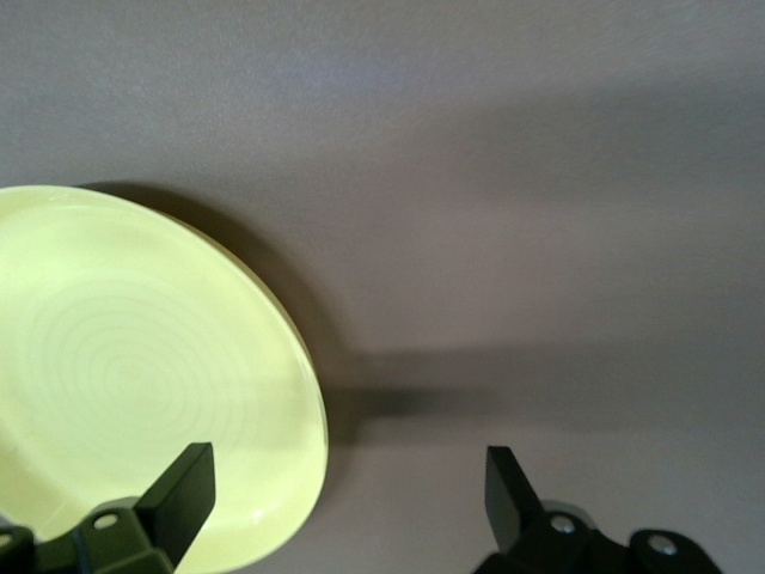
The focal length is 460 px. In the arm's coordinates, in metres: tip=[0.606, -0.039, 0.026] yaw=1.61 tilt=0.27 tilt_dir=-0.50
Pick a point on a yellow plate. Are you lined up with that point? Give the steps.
Yellow plate: at (132, 383)
Spot straight below the gripper: (368, 408)
Error right in the picture ~ -0.104 m
Error up in the picture ~ 0.006 m
Picture right, in the arm's axes = (cos(yaw), sin(yaw)) = (cos(1.61), sin(1.61)) = (-0.039, 0.999)
Picture up, in the arm's axes = (-sin(yaw), cos(yaw)) = (-0.999, -0.039)
Move = error right * picture right + error up * picture up = -0.104 * (-0.039, 0.999) + 0.006 * (-0.999, -0.039) = (-0.002, -0.104) m
Target = tip + move = (0.606, -0.039) + (-0.002, -0.104) = (0.604, -0.143) m
Length of the move = sqrt((-0.002)**2 + (-0.104)**2) = 0.104 m
Lined up (within 0.02 m)? 0.104 >= 0.02, so no
